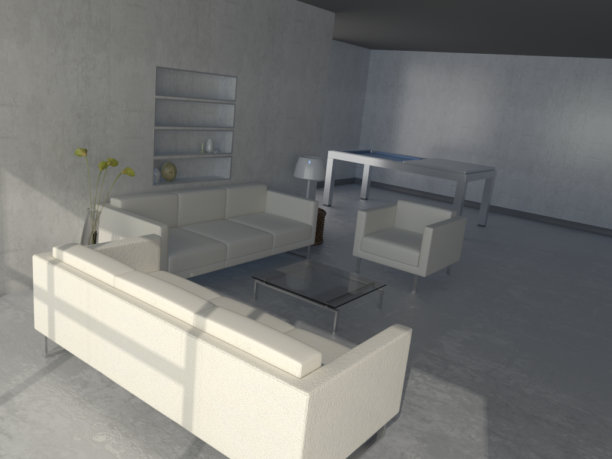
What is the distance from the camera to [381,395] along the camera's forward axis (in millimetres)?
2304

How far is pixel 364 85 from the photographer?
9856 millimetres

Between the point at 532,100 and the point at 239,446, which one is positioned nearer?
the point at 239,446

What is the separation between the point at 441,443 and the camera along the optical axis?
258cm

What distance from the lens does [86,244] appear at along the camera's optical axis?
3.64 meters

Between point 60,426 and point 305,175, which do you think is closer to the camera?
point 60,426

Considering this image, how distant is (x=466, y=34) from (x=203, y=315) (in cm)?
575

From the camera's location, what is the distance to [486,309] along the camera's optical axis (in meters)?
4.41

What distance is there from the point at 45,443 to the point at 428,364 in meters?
2.19

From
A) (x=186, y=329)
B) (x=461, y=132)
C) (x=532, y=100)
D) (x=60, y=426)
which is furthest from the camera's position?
(x=461, y=132)

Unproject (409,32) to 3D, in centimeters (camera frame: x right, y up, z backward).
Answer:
(136, 259, -697)

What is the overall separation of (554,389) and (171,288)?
2.37 metres

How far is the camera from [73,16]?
3682 millimetres

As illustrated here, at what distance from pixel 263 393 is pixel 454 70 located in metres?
8.13

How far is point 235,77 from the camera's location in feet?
16.5

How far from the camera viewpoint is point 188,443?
239cm

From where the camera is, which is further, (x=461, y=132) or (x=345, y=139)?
(x=345, y=139)

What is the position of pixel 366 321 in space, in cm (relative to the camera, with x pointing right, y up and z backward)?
(45, -68, -391)

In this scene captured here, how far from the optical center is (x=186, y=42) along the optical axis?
4.49m

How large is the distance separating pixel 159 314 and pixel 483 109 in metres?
7.67

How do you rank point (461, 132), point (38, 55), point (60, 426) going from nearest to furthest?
point (60, 426), point (38, 55), point (461, 132)

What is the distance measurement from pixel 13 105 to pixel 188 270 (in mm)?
1611

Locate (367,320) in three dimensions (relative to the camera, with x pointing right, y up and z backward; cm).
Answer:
(46, -67, -394)
